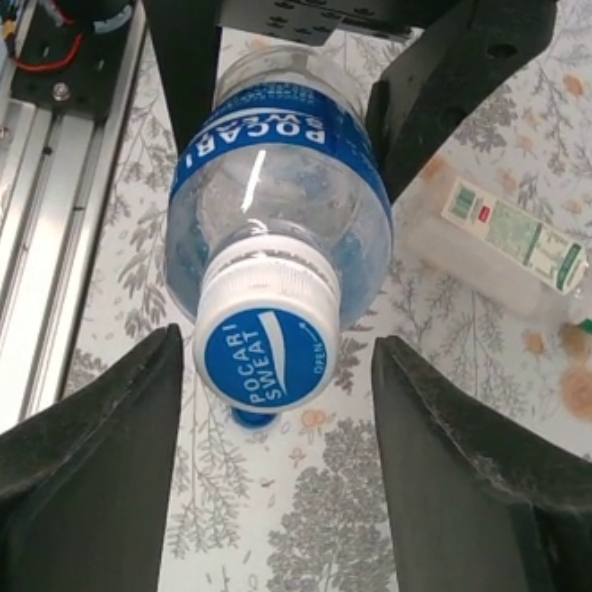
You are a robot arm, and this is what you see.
(1) When the slimmer bottle at (513, 250) is moved over to the blue-and-white cap at (264, 339), does it end up farther from the camera or closer to it?
Solution: closer
(2) quick one: in the image, would the blue-and-white cap at (264, 339) go down or up to get to the slimmer bottle at (513, 250)?
Solution: up
(3) what side of the slimmer bottle at (513, 250) is the gripper on, horizontally speaking, in this image?
Solution: left
(4) Compared with the slimmer bottle at (513, 250), is the blue-and-white cap at (264, 339) further right or left in the photo?
Solution: left
